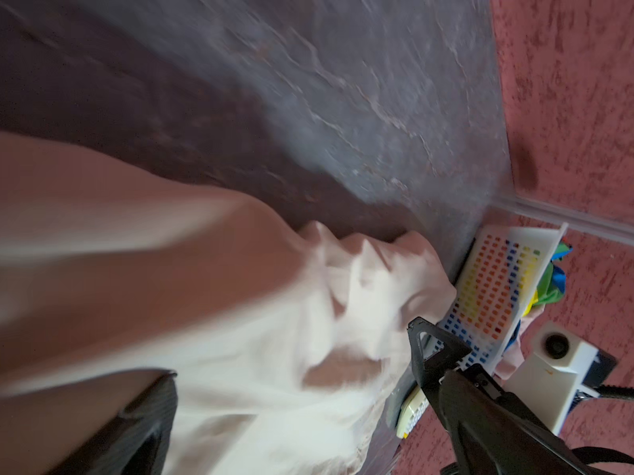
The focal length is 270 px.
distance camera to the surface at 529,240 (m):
0.42
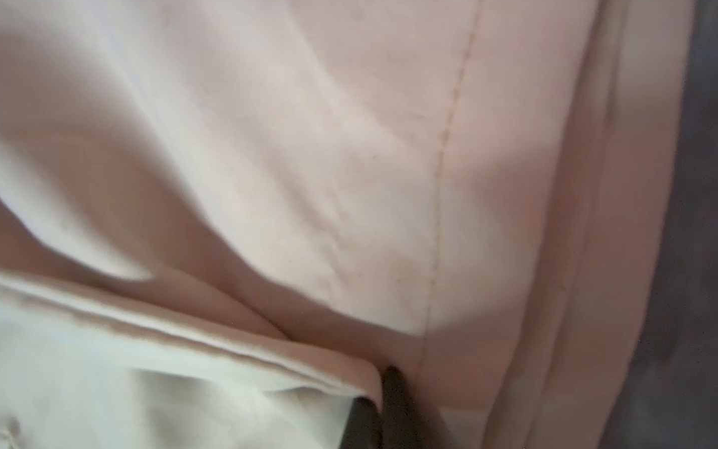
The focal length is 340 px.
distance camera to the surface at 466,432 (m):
0.09
